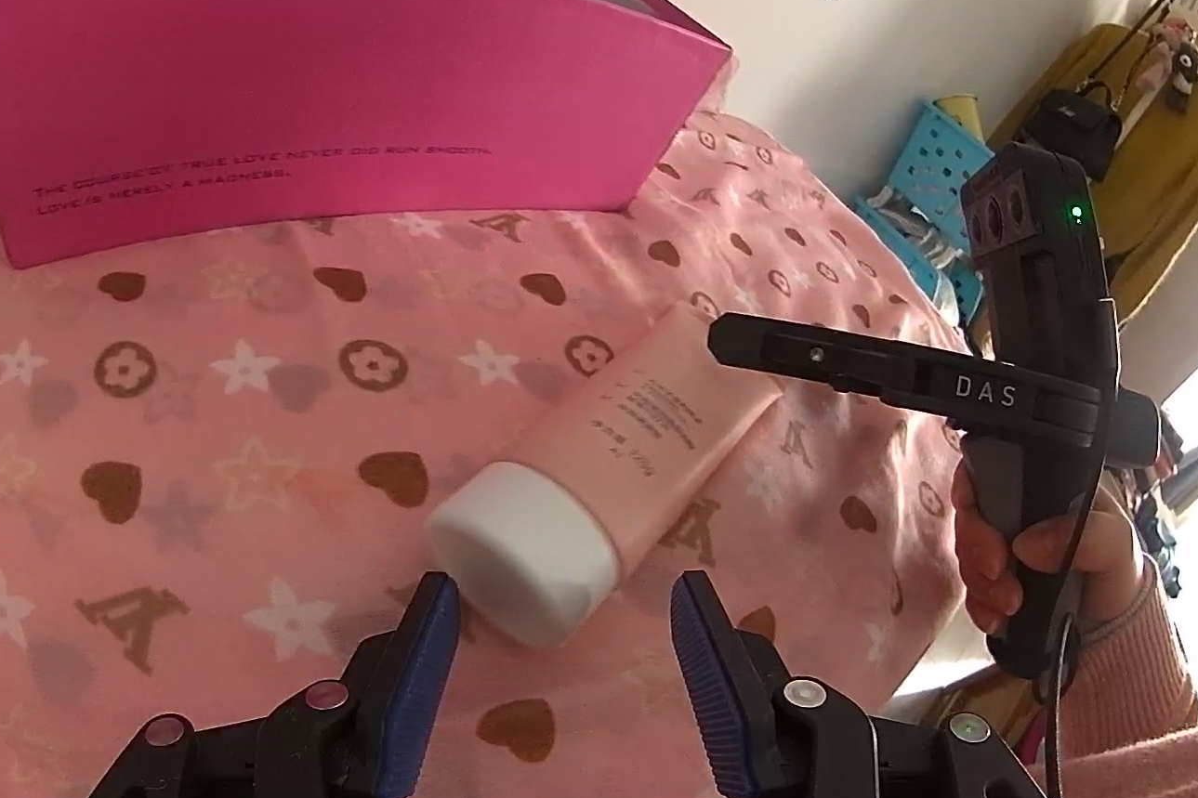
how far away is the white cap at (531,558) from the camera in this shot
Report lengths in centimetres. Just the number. 11.8
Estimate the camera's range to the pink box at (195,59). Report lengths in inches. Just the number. 4.5
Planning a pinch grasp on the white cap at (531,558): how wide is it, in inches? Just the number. 1.6
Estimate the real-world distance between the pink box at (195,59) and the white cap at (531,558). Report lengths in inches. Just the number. 6.7
